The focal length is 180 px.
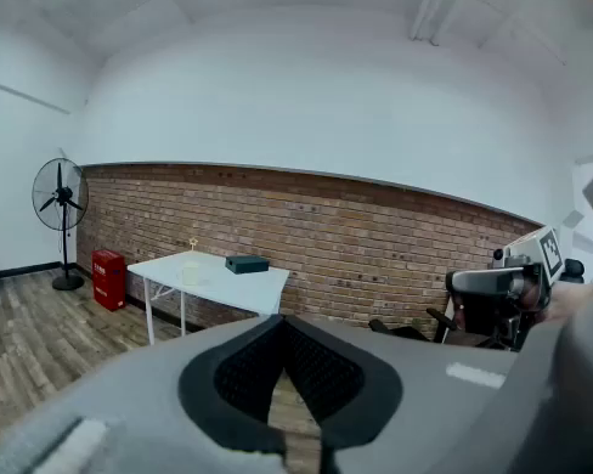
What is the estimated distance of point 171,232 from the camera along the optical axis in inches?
51.85

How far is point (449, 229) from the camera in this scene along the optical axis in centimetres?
116.1

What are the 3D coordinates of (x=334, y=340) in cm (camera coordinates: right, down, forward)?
(1.8, 4.7, 7.6)

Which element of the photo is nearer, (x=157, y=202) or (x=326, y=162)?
(x=326, y=162)

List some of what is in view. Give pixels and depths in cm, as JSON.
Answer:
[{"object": "star stick", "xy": [192, 244], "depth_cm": 130.8}]

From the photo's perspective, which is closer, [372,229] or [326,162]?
[326,162]

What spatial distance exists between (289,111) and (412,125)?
0.80 metres

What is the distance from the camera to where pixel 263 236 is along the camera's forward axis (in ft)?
4.14

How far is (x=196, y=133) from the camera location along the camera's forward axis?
1.10 m

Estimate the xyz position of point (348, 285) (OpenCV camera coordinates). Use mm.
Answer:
(359, 332, 1243)

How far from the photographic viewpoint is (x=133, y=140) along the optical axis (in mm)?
1139

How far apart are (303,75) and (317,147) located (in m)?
0.56

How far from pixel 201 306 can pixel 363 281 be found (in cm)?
129.2

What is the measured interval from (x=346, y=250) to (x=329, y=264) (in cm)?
14.6

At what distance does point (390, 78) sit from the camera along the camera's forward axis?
94.9 centimetres

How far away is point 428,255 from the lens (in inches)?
46.78

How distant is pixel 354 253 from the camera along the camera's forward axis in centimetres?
122.5

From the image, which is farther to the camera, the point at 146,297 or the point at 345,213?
the point at 345,213
